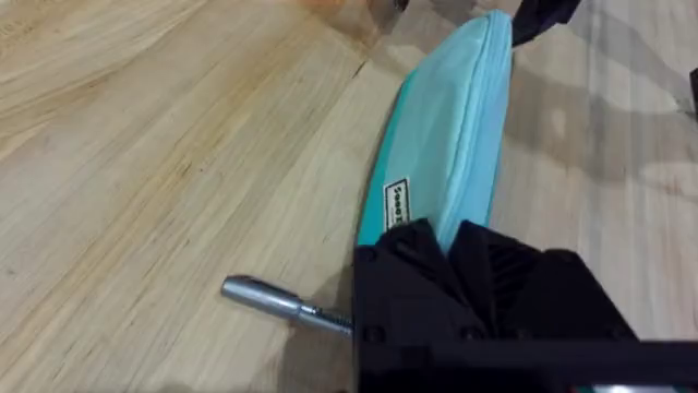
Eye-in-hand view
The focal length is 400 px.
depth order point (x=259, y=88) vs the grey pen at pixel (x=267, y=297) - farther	point (x=259, y=88)
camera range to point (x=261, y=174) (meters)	0.267
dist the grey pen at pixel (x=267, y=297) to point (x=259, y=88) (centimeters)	16.4
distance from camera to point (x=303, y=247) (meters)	0.250
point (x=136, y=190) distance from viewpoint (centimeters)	23.6
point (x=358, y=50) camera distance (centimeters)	35.8
